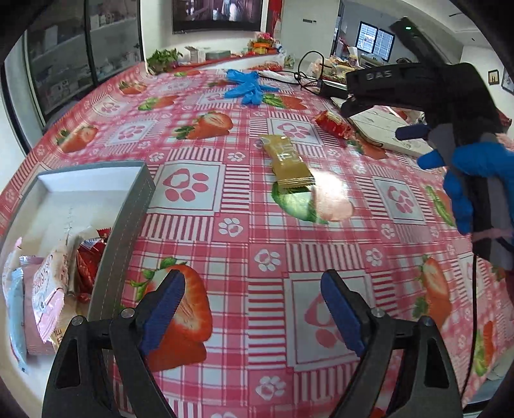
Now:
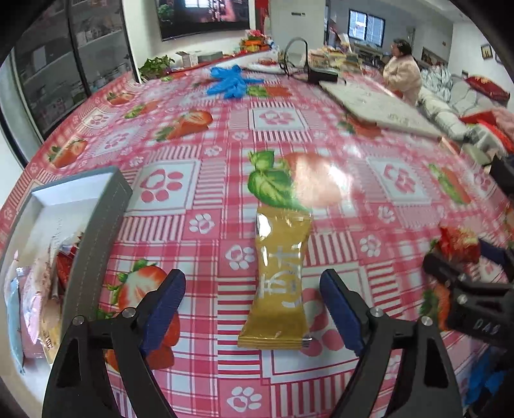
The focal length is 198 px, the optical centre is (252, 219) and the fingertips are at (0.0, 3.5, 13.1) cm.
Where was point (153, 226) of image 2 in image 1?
[180, 225]
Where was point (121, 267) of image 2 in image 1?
[146, 264]
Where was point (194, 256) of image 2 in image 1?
[225, 257]
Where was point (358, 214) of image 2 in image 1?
[365, 229]
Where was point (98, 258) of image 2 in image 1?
[123, 254]
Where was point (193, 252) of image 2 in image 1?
[224, 253]
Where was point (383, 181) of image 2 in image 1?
[386, 200]
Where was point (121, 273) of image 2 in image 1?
[147, 270]
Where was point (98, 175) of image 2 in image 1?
[121, 167]
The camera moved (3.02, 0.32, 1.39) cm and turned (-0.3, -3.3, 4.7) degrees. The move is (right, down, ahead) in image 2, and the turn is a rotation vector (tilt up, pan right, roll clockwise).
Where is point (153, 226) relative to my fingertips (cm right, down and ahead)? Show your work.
Same point in image 1: (180, 225)
Lens distortion: too large to triangulate
Estimated depth ~ 14.4 cm
Right of the camera ~ -7.9 cm
Down from the camera ~ 0.5 cm
From the fingertips = (right, down, depth) - fingertips = (-7.9, 0.5, 14.4) - (0.0, 3.5, 13.1) = (-7.9, -3.0, 1.3) cm
Between the fingers? no
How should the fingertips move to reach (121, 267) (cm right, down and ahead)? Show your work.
Same point in image 1: (146, 264)
Lens distortion: too large to triangulate
Estimated depth ~ 12.3 cm
Right of the camera ~ -9.9 cm
Down from the camera ~ 3.6 cm
From the fingertips = (right, down, depth) - fingertips = (-9.9, 3.6, 12.3) - (0.0, 3.5, 13.1) = (-9.9, 0.1, -0.8) cm
Between the fingers? no
